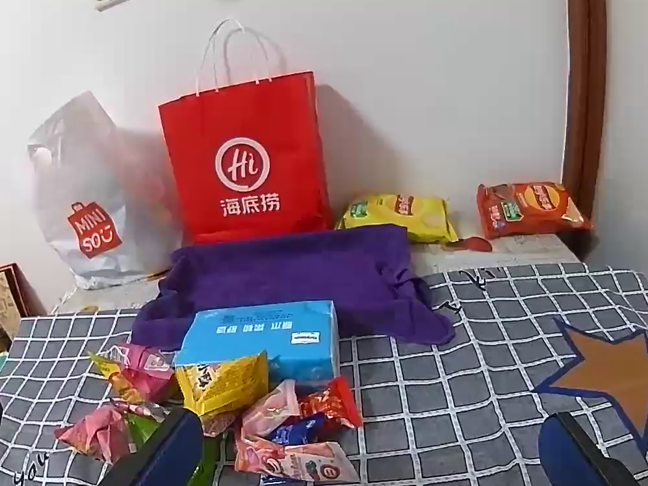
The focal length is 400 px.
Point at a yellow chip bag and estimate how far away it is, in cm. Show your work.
Position in the image: (422, 215)
Edges: (345, 212), (449, 221)
Size in the image = √((449 - 345)² + (221 - 212)²) = 104 px
Real size ≈ 16.5 cm
Depth = focal length × real size / size in the image = 400 × 16.5 / 104 = 63.5 cm
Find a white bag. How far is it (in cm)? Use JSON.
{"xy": [104, 212], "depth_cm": 51.5}
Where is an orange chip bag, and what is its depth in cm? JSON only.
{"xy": [524, 206], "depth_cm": 63.5}
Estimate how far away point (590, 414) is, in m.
0.317
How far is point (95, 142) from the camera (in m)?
0.454
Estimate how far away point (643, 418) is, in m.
0.302
